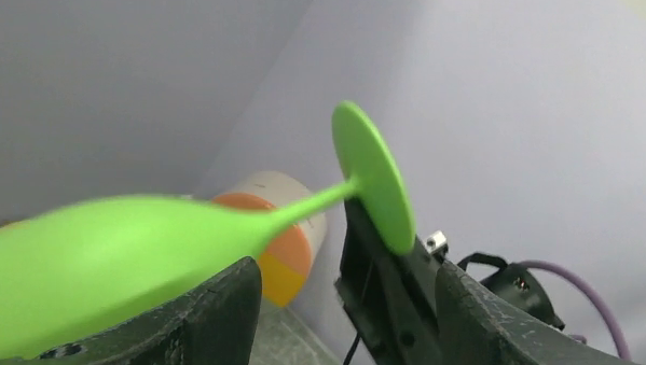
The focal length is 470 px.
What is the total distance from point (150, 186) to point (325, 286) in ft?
1.43

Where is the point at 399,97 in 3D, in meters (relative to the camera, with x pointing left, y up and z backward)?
(-0.155, 0.170, -0.934)

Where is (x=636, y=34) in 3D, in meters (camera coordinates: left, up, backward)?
(-0.538, 0.254, -0.759)

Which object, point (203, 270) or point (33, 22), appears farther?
point (33, 22)

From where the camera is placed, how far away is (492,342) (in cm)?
7.8

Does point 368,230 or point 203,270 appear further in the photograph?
point 368,230

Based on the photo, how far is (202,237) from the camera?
18.2 cm

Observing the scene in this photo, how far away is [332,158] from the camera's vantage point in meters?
1.01

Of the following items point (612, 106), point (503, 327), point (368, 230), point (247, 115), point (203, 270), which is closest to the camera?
point (503, 327)

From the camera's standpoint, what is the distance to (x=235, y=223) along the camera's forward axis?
19.3 cm

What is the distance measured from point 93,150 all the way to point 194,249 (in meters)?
0.76

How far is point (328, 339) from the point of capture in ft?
3.42

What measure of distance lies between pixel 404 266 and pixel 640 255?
765mm

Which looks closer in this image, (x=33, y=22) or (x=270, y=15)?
(x=33, y=22)

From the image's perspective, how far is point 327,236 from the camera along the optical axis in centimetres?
101.7

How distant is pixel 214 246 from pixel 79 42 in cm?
63.2

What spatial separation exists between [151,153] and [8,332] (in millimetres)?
861

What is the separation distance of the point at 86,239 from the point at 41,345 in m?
0.04

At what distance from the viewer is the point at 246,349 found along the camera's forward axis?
0.13 m

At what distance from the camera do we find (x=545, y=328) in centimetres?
8.3

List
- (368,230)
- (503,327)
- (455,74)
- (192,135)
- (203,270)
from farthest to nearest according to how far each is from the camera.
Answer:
(192,135) > (455,74) > (368,230) > (203,270) > (503,327)

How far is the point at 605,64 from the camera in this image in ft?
2.56

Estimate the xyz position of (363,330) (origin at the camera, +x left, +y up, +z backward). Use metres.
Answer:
(-0.024, -0.086, -0.267)
